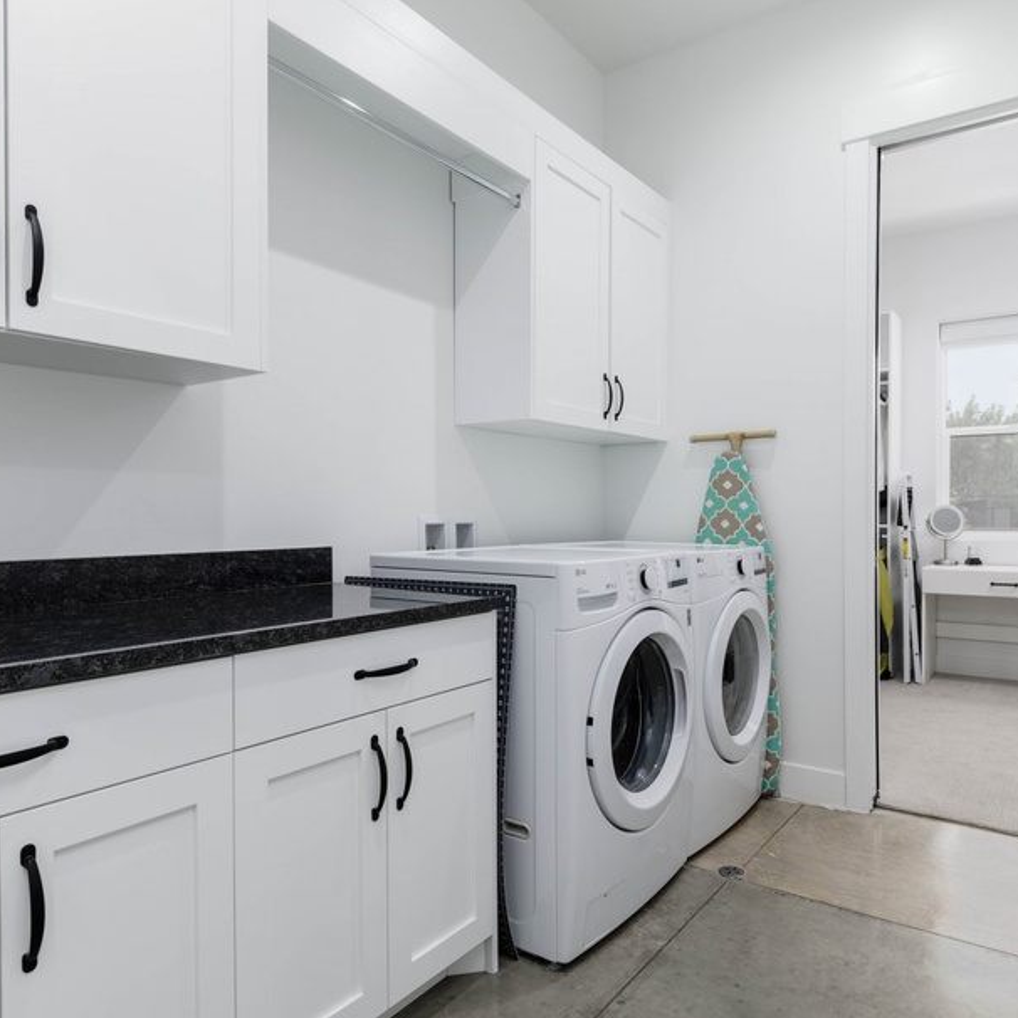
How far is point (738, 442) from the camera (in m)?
3.00
